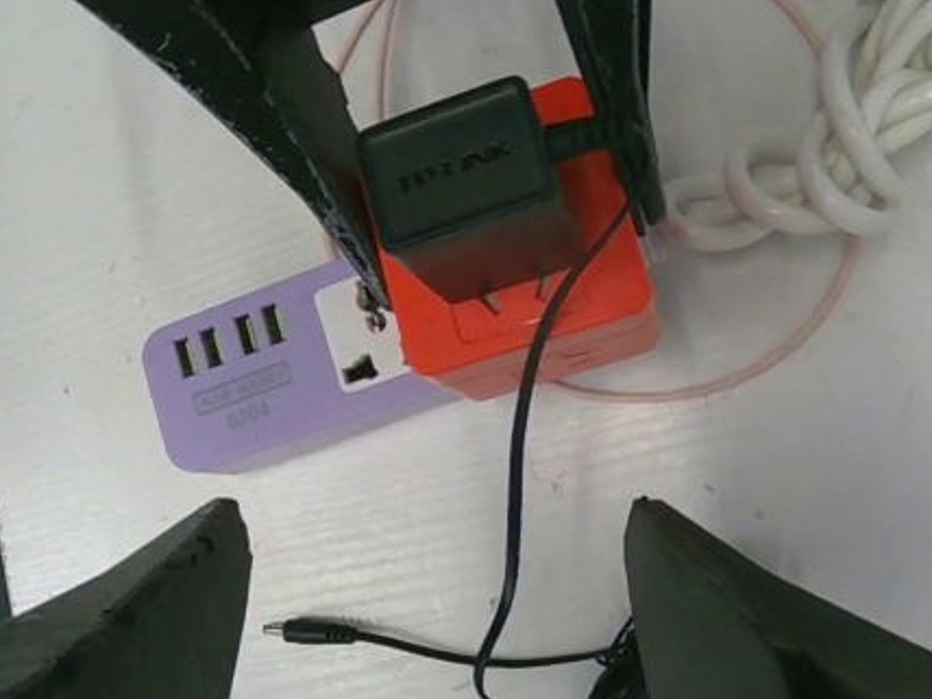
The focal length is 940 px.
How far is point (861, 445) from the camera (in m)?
0.280
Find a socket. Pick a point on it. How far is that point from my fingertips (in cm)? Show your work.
Where the fingertips would meet: pixel (434, 511), depth: about 14.9 cm
Socket: pixel (275, 371), depth: about 29.1 cm
Forward = object depth - fingertip depth = 29.1 - 14.9 = 14.2 cm
Right of the fingertips: about -5.0 cm
Down from the fingertips: about -2.6 cm
Straight-line distance = sqrt(forward^2 + right^2 + down^2) = sqrt(14.2^2 + (-5.0)^2 + (-2.6)^2) = 15.3 cm
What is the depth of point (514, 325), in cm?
21.3
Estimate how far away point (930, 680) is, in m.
0.077
